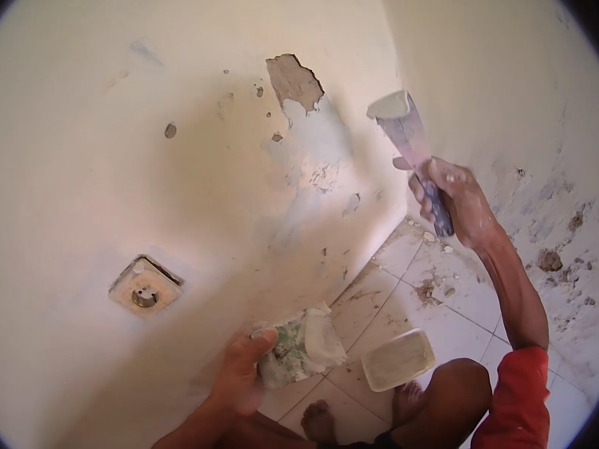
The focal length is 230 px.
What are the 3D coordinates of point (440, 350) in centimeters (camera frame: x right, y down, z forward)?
(42.5, 37.0, 51.9)

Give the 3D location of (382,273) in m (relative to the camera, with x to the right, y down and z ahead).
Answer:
(0.291, 0.171, 0.759)

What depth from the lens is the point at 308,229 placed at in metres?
0.452

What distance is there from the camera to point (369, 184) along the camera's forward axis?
0.536 m

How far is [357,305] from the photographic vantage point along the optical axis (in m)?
0.724

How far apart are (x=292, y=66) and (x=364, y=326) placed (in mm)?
715

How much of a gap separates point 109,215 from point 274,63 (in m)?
0.271

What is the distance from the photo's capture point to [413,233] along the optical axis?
0.791 metres

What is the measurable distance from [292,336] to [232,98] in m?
0.290

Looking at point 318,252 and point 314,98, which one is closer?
point 314,98

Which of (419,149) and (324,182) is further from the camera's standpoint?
(324,182)

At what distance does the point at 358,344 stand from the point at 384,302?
165 mm

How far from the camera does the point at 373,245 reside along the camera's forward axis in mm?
762

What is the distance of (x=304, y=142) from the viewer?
0.347 meters

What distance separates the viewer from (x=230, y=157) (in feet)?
0.882

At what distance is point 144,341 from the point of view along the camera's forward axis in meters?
0.265

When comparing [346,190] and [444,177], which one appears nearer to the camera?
[444,177]

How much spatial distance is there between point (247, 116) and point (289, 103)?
0.073 meters

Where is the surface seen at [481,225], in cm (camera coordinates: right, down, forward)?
(19.8, 0.0, 19.4)

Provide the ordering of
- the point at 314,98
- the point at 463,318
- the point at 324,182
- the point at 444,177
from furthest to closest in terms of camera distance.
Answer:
1. the point at 463,318
2. the point at 324,182
3. the point at 314,98
4. the point at 444,177

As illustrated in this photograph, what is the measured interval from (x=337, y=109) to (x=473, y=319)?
0.736 metres

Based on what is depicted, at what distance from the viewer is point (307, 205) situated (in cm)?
41.5

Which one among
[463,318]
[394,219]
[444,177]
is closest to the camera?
[444,177]
